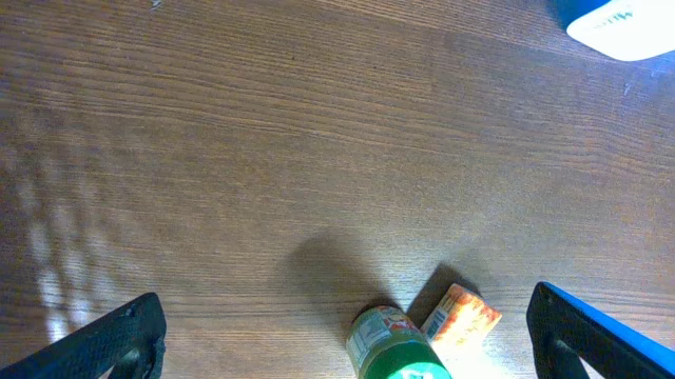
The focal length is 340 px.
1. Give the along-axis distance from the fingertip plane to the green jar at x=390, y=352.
around 10.9 centimeters
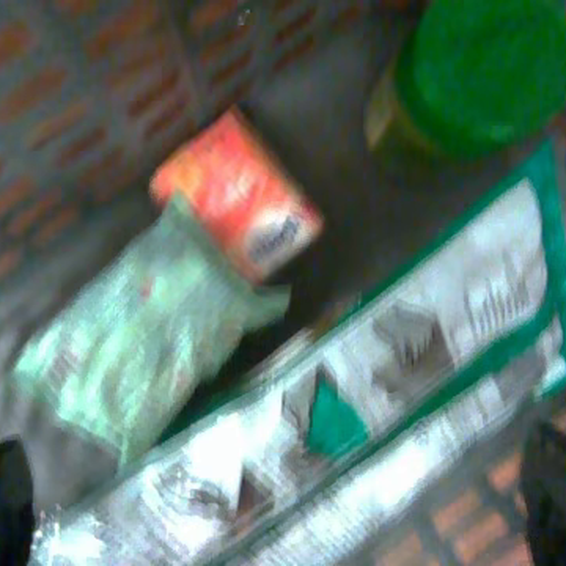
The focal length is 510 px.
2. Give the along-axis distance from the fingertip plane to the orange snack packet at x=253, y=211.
around 17.0 centimeters
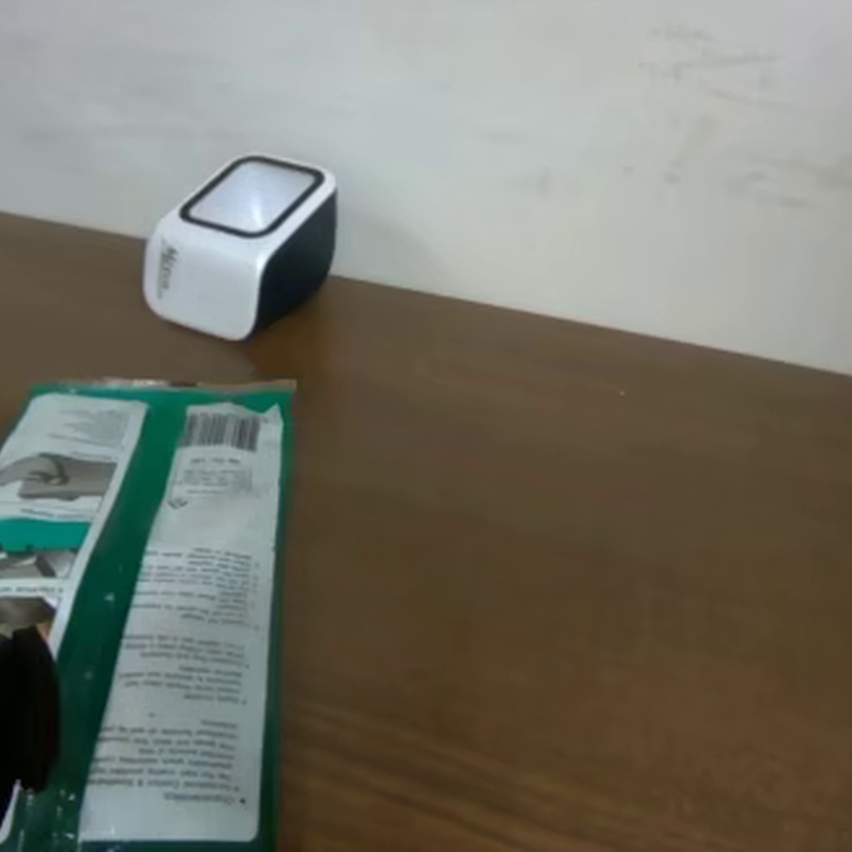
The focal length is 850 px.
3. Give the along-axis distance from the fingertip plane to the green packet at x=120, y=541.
around 20.5 centimeters
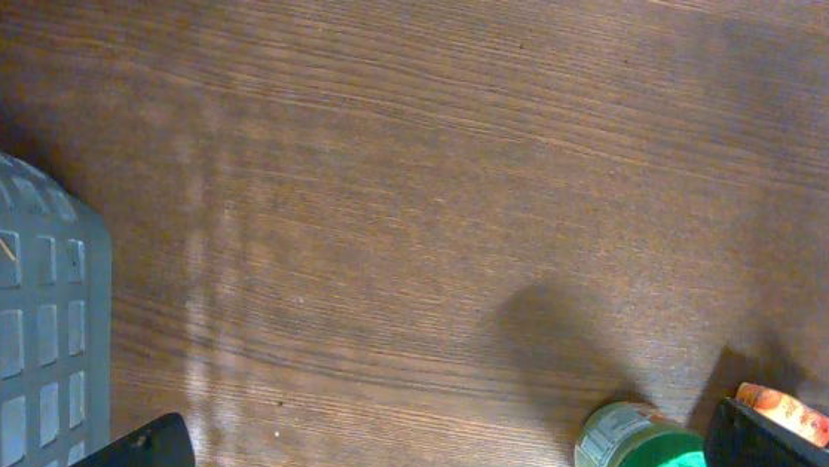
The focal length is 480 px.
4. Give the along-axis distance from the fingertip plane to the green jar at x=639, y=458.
around 10.0 centimeters
